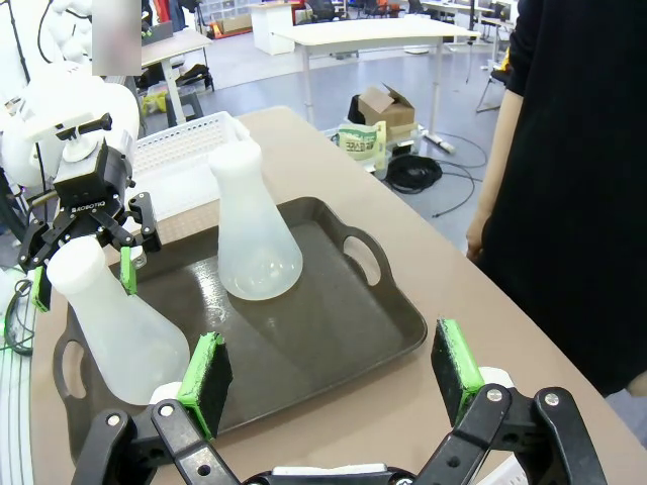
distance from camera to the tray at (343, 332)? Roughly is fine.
About 39 cm.

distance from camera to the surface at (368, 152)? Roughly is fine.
About 203 cm.

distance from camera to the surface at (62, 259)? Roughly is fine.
About 24 cm.

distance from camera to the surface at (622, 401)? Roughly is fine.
About 101 cm.

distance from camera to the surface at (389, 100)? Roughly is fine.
About 214 cm.

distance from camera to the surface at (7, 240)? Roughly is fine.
About 200 cm.

